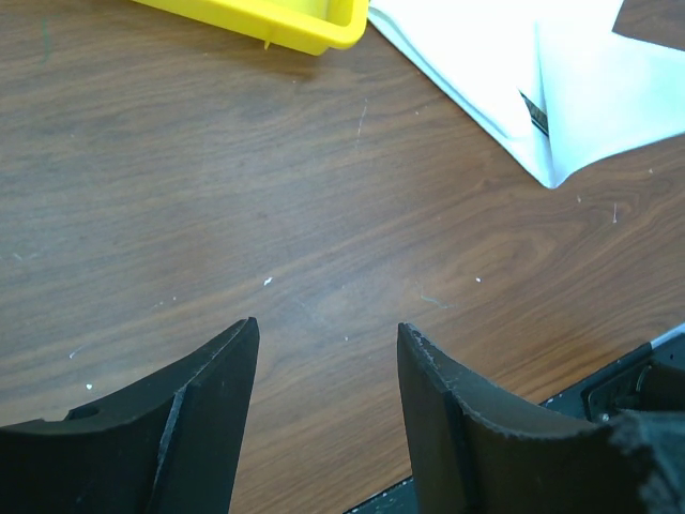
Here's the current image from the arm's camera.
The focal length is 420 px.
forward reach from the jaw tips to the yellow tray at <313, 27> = 232 millimeters
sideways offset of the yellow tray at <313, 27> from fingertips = left by 15 millimeters
